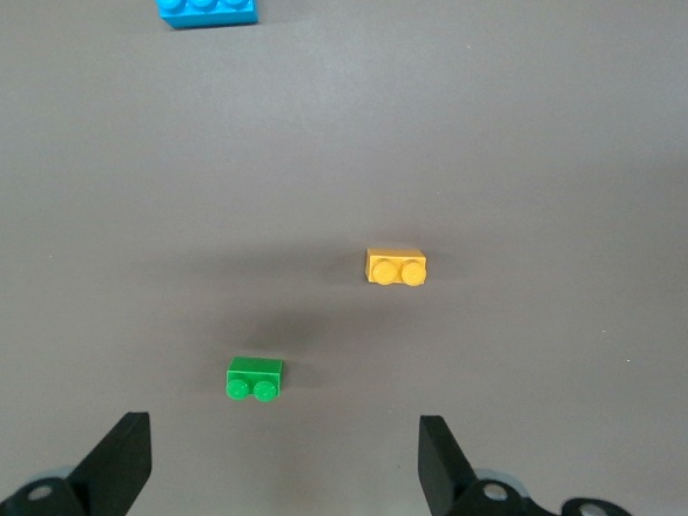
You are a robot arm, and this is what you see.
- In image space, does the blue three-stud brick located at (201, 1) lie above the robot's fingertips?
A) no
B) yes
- B
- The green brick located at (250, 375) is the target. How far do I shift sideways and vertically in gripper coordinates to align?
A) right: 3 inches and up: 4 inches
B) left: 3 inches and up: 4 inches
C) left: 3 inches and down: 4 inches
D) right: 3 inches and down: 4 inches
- C
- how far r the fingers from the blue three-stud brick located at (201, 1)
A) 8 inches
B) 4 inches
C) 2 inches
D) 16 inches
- D
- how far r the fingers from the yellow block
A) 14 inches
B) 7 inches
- A
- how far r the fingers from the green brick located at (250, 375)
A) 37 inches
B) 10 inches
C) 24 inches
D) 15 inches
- D
